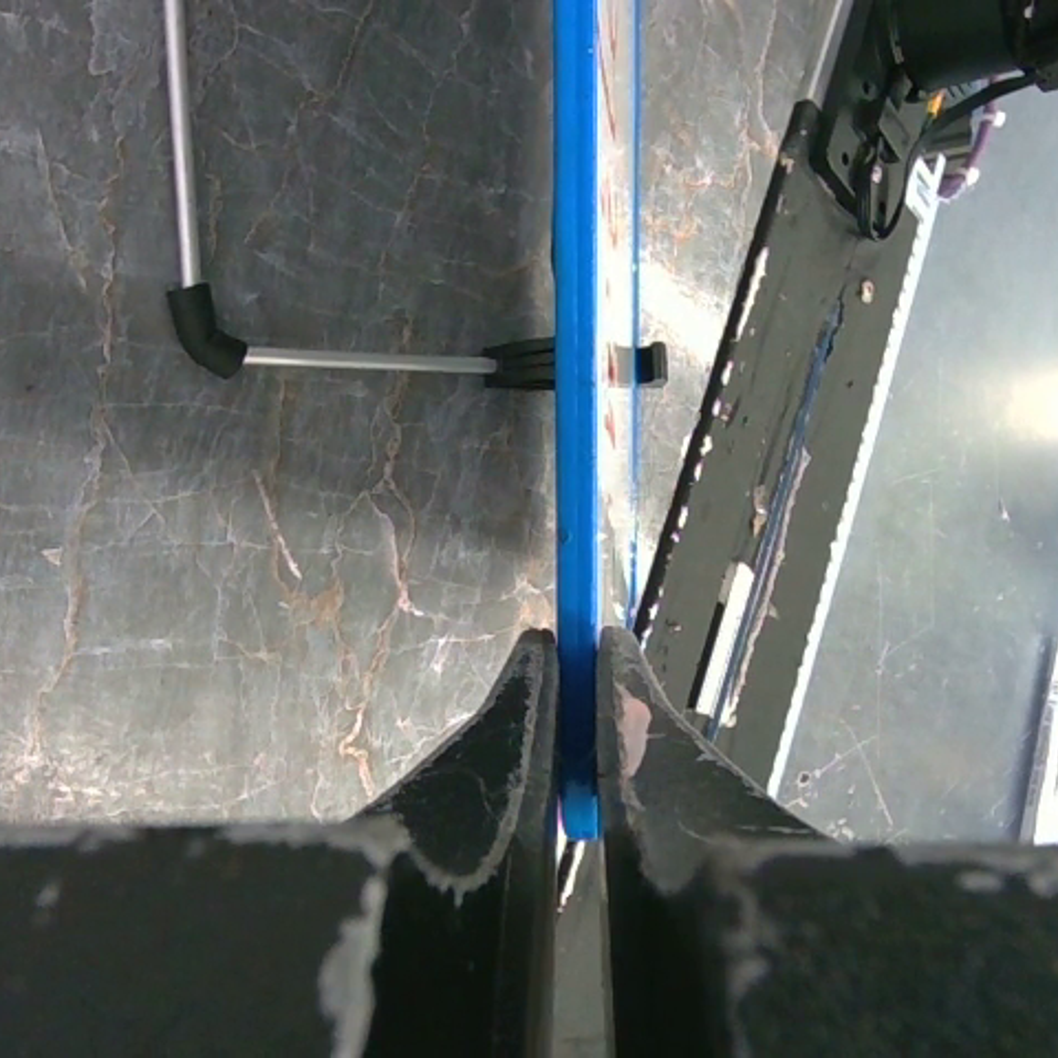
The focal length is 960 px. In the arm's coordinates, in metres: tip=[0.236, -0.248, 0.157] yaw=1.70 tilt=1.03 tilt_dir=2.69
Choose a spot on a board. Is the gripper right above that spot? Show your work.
Board: pixel (591, 585)
Spot straight below the gripper: (211, 567)
Error right in the image ≈ -0.008 m (measured in the arm's xy plane; from this camera angle, the point appears right of the landing spot)
Error up in the image ≈ 0.012 m
Image right, in the arm's axes = (cos(yaw), sin(yaw)) = (cos(1.70), sin(1.70)) = (-0.129, 0.992)
Image up, in the arm's axes = (-sin(yaw), cos(yaw)) = (-0.992, -0.129)
Move = error right · image right + error up · image up = -0.008 · (-0.129, 0.992) + 0.012 · (-0.992, -0.129) = (-0.011, -0.009) m
New position = tip + move = (0.236, -0.248) + (-0.011, -0.009) = (0.225, -0.257) m
Distance to move = √((-0.011)² + (-0.009)²) = 0.014 m
Lined up (within 0.02 m)? 0.014 < 0.02, so yes
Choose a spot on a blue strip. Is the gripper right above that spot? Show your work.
Blue strip: pixel (578, 483)
Spot straight below the gripper: (211, 567)
Error right in the image ≈ -0.011 m (measured in the arm's xy plane; from this camera angle, the point appears right of the landing spot)
Error up in the image ≈ 0.027 m
Image right, in the arm's axes = (cos(yaw), sin(yaw)) = (cos(1.70), sin(1.70)) = (-0.129, 0.992)
Image up, in the arm's axes = (-sin(yaw), cos(yaw)) = (-0.992, -0.129)
Move = error right · image right + error up · image up = -0.011 · (-0.129, 0.992) + 0.027 · (-0.992, -0.129) = (-0.025, -0.014) m
New position = tip + move = (0.236, -0.248) + (-0.025, -0.014) = (0.211, -0.262) m
Distance to move = √((-0.025)² + (-0.014)²) = 0.029 m
Lined up (within 0.02 m)? 0.029 ≥ 0.02, so no
